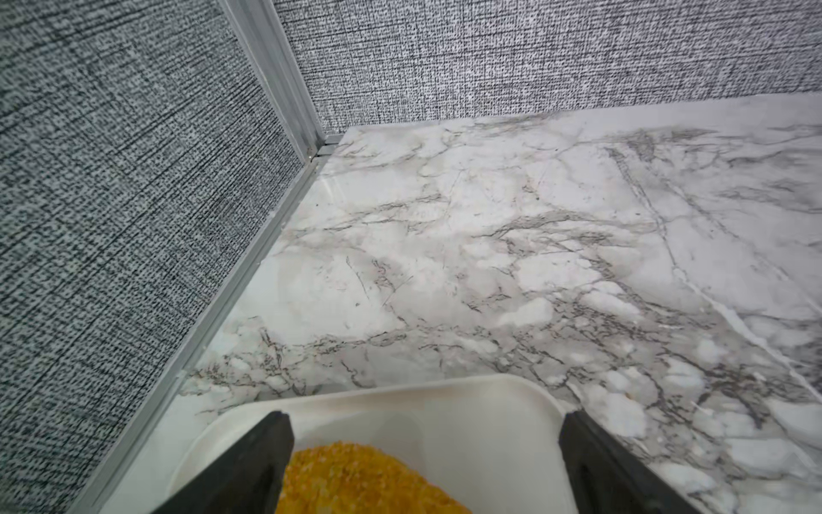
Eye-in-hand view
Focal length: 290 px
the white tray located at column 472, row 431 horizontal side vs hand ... Right
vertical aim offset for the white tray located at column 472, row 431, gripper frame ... Down: 2 inches
